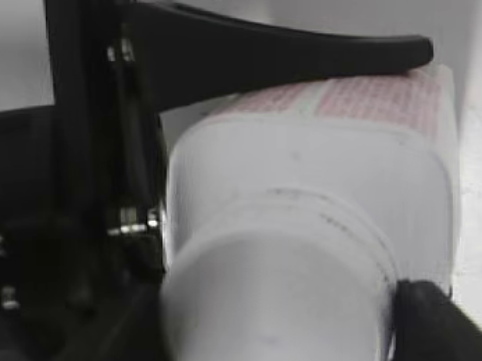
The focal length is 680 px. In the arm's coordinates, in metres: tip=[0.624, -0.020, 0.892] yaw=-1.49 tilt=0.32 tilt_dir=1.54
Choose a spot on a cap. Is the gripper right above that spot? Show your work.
Cap: pixel (272, 331)
Where the gripper would land: (279, 333)
Gap right in the image ~ 0.003 m
Gap up in the image ~ 0.010 m
Image right, in the arm's axes = (cos(yaw), sin(yaw)) = (cos(-1.49), sin(-1.49)) = (0.081, -0.997)
Image up, in the arm's axes = (-sin(yaw), cos(yaw)) = (0.997, 0.081)
Move = gap right * image right + gap up * image up = 0.003 * (0.081, -0.997) + 0.010 * (0.997, 0.081) = (0.010, -0.002) m
Target = tip + move = (0.624, -0.020) + (0.010, -0.002) = (0.634, -0.022) m
Length of the move = sqrt(0.010**2 + (-0.002)**2) = 0.010 m
Lined up (within 0.02 m)? 0.010 < 0.02, so yes
